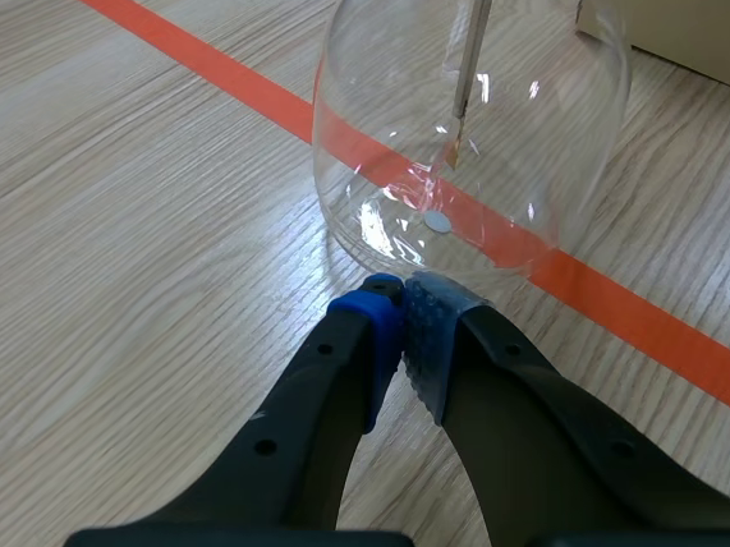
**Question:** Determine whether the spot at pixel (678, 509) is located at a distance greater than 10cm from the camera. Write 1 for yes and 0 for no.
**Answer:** 0

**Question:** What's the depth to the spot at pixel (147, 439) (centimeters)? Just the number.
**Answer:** 15.2

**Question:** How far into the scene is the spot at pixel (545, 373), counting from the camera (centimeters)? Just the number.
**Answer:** 9.6

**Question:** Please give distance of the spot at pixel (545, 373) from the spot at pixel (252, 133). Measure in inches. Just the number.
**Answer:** 6.9

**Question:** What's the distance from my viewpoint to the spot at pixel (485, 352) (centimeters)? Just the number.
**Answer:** 10.7

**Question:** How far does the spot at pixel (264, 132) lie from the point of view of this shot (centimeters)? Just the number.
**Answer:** 22.6

